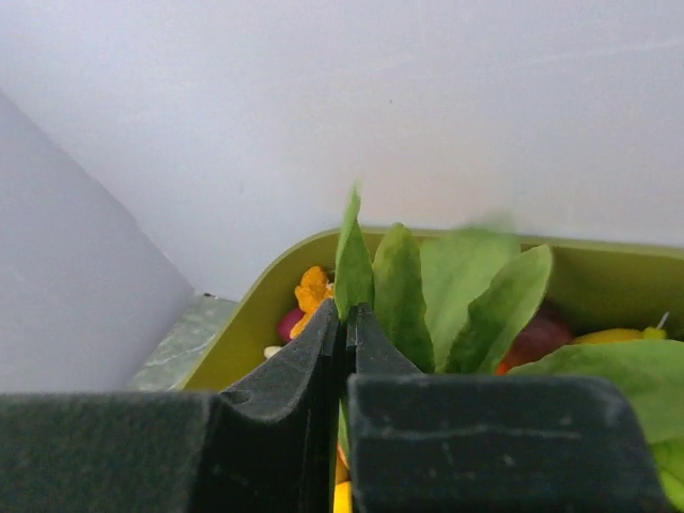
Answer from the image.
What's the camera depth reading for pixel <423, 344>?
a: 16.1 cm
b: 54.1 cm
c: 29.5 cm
a
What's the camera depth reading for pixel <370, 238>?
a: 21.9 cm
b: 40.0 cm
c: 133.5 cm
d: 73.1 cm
b
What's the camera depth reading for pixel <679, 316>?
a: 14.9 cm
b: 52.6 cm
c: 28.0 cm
c
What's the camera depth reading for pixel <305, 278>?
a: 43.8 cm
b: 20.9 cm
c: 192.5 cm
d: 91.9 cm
a
